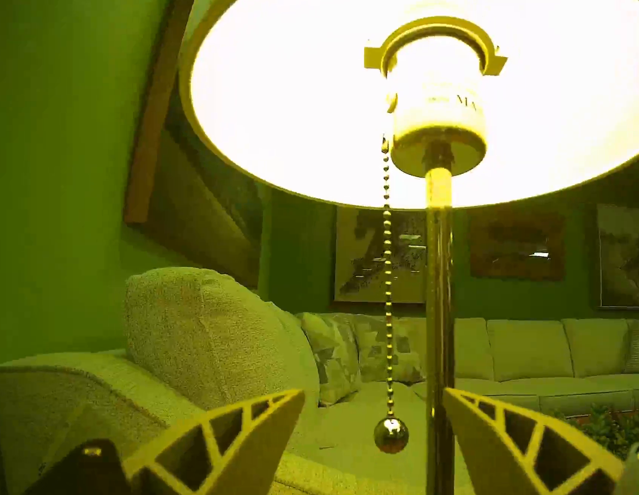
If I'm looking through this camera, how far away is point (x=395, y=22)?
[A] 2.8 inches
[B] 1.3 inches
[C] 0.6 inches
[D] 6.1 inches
D
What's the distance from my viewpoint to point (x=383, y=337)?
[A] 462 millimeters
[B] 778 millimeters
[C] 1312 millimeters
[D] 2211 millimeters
D
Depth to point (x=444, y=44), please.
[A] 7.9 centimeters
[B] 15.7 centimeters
B
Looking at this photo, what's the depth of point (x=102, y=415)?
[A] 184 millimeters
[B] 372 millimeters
B
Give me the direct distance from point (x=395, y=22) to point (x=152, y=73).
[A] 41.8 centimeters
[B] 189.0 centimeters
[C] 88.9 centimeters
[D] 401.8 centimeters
C
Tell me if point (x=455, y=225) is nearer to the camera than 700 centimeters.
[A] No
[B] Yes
B
